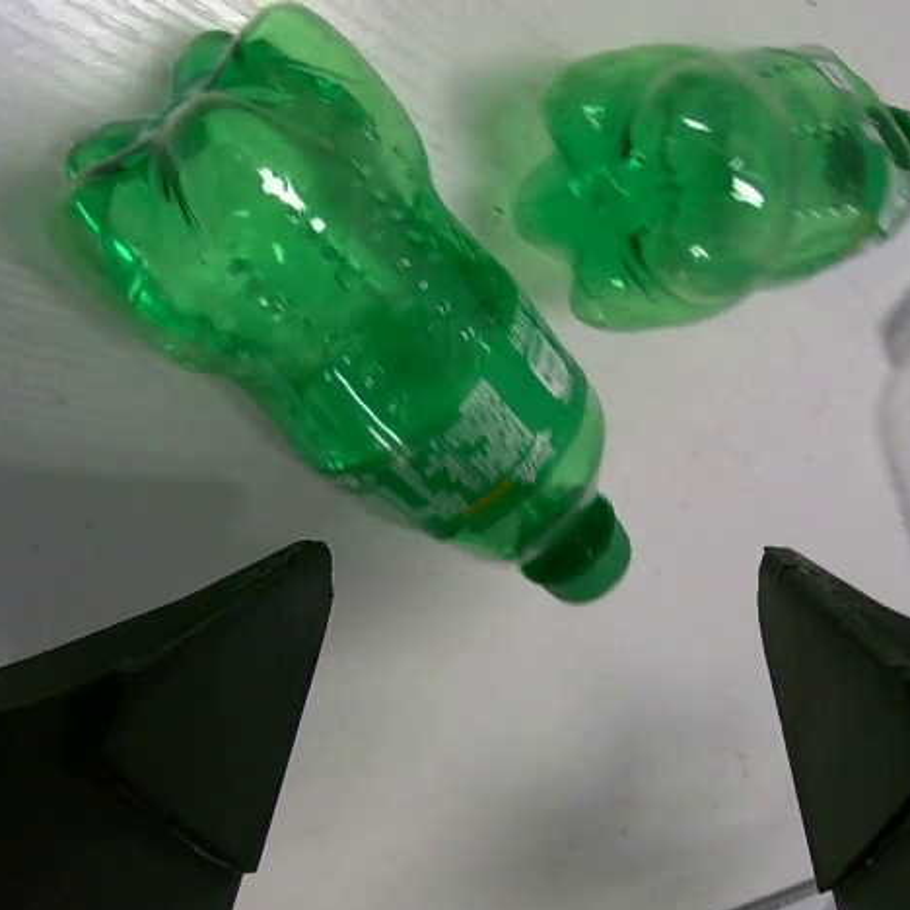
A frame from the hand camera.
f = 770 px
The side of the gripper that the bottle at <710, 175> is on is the right.
